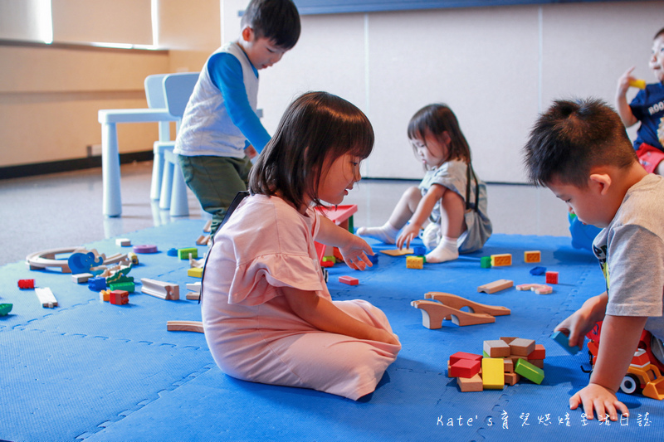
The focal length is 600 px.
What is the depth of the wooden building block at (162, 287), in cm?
162.5
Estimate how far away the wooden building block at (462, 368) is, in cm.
107.0
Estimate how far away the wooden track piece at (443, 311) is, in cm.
136.4
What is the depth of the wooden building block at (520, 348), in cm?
111.8
